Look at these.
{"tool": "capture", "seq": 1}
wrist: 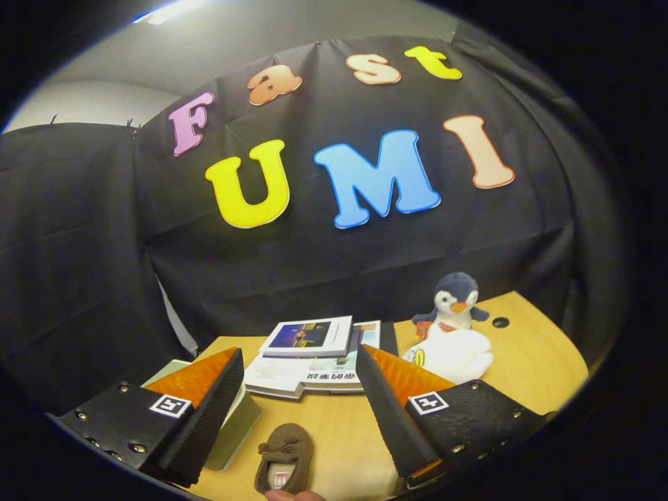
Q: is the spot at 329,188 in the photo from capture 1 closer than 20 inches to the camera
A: no
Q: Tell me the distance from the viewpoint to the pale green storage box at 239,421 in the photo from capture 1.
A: ~12.0 inches
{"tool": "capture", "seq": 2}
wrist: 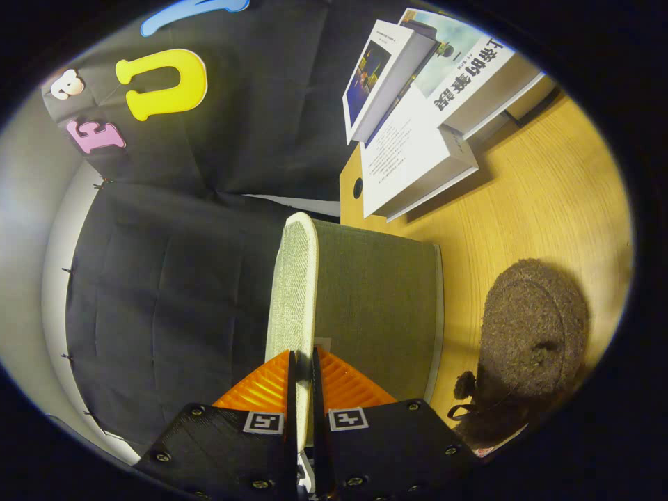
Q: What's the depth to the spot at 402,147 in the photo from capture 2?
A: ~8.3 inches
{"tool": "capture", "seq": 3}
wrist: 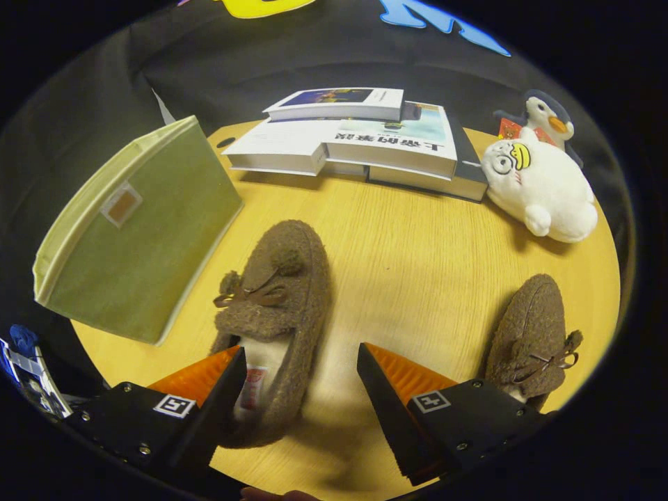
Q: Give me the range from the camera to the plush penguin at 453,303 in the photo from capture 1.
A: ~16.3 inches
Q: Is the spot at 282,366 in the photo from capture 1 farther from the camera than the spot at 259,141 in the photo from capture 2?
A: no
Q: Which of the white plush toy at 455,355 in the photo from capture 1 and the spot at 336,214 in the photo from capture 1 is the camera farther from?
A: the spot at 336,214 in the photo from capture 1
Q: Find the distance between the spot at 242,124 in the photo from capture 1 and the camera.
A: ~27.6 inches
